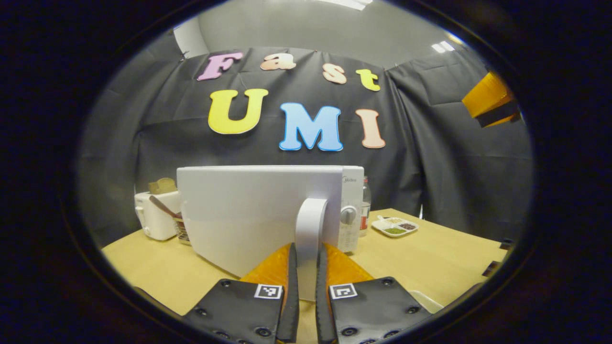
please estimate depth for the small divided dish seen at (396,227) 19.1 inches
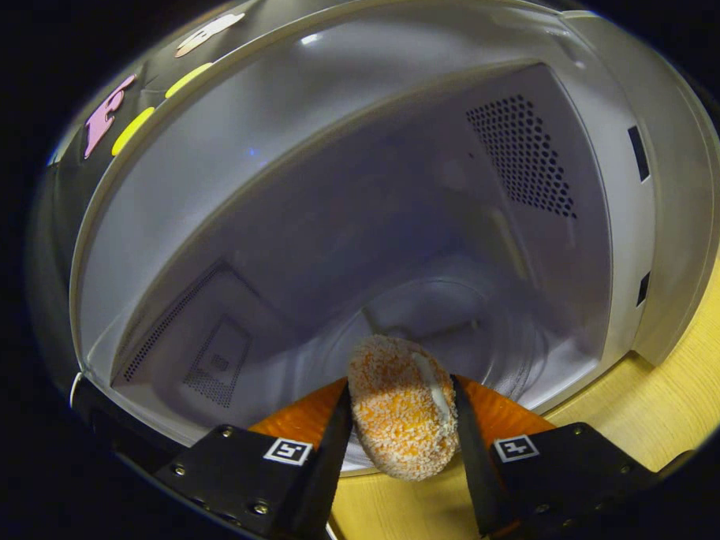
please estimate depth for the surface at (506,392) 5.0 inches
